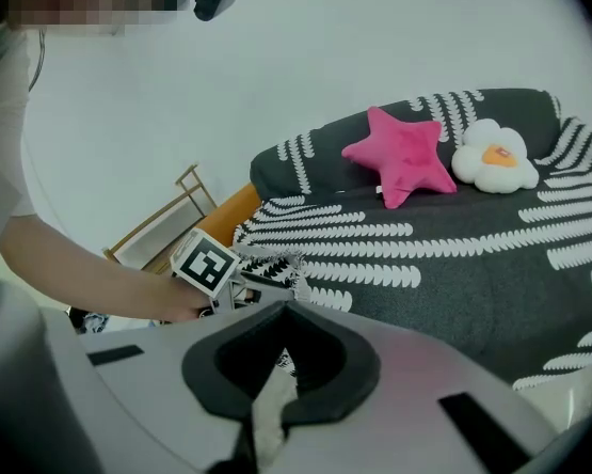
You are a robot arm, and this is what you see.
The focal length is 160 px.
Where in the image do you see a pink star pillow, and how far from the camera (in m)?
(402,156), 0.386 meters

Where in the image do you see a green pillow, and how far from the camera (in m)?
There isn't a green pillow in this view.

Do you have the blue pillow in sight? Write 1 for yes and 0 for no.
0

